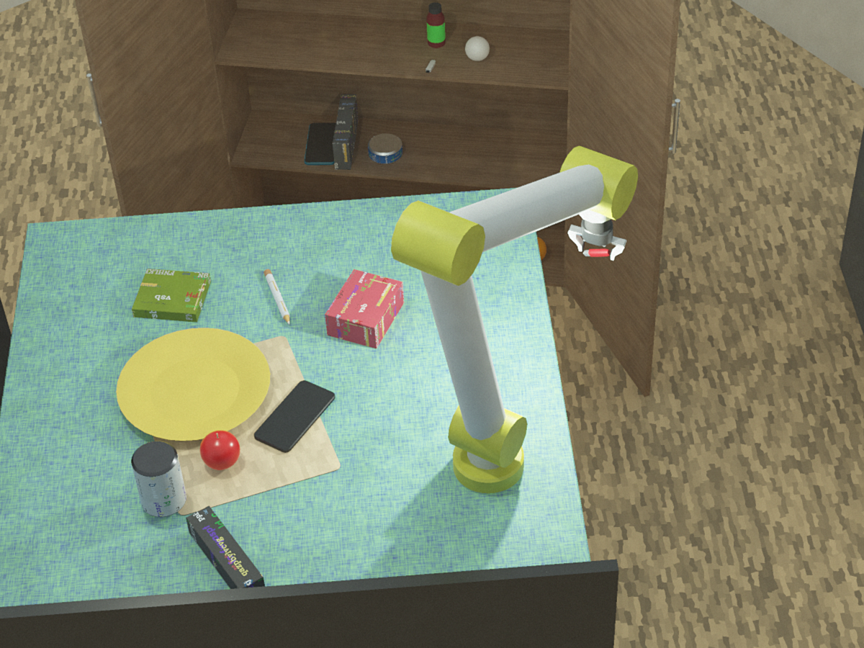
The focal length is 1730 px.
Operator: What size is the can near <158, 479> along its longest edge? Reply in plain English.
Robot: 13 cm or so.
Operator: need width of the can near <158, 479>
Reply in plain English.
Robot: Somewhere near 7 cm.
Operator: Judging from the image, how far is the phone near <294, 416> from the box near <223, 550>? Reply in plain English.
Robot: About 32 cm, straight-line.
